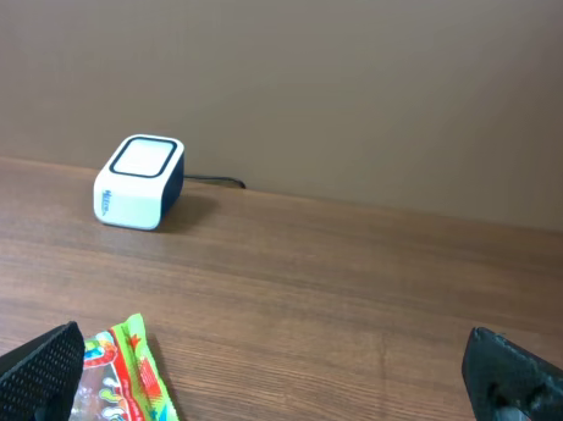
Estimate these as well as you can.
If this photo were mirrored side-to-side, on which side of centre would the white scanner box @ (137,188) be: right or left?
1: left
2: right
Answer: 2: right
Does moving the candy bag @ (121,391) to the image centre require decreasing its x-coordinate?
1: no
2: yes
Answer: 1: no
